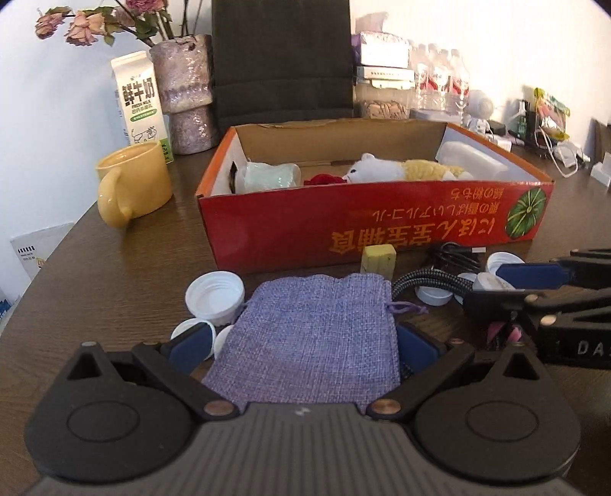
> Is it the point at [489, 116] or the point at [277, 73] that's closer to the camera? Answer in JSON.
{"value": "point at [277, 73]"}
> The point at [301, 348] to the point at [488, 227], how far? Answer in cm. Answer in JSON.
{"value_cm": 19.9}
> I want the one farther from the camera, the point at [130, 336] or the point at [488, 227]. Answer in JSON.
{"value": "point at [488, 227]"}
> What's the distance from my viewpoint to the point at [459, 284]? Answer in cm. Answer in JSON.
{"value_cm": 16.8}
